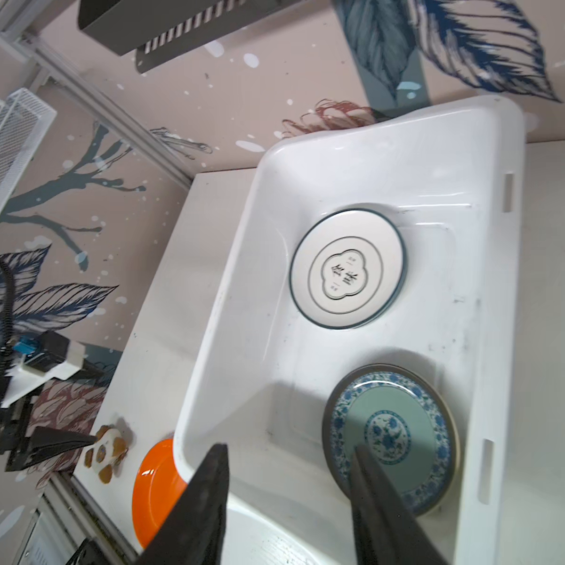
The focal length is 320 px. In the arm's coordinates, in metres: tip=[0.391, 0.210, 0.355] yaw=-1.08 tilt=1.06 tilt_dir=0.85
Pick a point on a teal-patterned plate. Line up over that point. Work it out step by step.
Teal-patterned plate: pixel (385, 410)
Going straight down, the gripper lands at: (444, 456)
Gap right in the image ≈ -0.057 m
Gap up in the image ≈ 0.046 m
Image right, in the arm's axes = (cos(yaw), sin(yaw)) = (cos(-1.08), sin(-1.08)) = (0.471, -0.882)
Image up, in the arm's axes = (-sin(yaw), cos(yaw)) = (0.882, 0.471)
Move = gap right × image right + gap up × image up = -0.057 × (0.471, -0.882) + 0.046 × (0.882, 0.471) = (0.014, 0.072) m
New position = tip + move = (0.391, 0.210) + (0.014, 0.072) = (0.405, 0.282) m
Distance to move = √(0.014² + 0.072²) = 0.073 m
Lined up before the move (within 0.02 m)? 0.073 ≥ 0.02, so no
